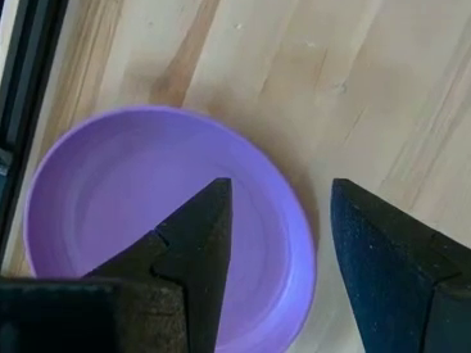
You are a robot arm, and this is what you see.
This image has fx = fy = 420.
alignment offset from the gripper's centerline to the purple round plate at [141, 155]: left 3.3 inches and down 2.3 inches
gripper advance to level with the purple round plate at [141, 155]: 6.2 inches
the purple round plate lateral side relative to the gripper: left
